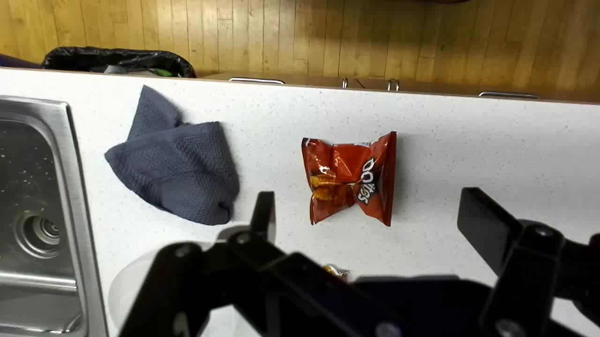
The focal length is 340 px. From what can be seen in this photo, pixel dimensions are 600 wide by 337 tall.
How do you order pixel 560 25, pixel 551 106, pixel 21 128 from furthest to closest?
pixel 560 25
pixel 21 128
pixel 551 106

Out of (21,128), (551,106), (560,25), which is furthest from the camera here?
(560,25)

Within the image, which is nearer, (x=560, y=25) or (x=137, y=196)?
(x=137, y=196)

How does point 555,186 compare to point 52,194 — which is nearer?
point 555,186

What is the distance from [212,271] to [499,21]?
1485mm

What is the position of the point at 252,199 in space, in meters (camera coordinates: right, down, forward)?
(-0.077, 0.046, 0.531)

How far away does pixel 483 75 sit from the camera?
4.376ft

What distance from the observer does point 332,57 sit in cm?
136.9

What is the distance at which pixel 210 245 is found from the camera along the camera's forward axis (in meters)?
0.555

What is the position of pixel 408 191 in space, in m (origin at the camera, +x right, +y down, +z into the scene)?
(0.157, 0.032, 0.508)

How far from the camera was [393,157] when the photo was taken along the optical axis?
0.453 meters

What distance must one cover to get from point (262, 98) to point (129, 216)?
0.292 metres

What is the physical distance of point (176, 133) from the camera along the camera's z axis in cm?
47.4

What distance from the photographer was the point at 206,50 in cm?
138.3

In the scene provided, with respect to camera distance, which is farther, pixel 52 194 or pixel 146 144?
pixel 52 194

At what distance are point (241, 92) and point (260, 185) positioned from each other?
5.52 inches

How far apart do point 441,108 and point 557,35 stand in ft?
3.787

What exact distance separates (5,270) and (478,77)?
1534 millimetres

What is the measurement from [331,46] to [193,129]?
1010 millimetres

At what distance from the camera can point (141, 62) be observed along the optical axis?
2.865 feet

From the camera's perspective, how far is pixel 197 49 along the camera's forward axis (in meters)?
1.383

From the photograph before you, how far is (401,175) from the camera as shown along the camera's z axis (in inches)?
19.75

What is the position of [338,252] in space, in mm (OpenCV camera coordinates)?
(58, 132, 548)
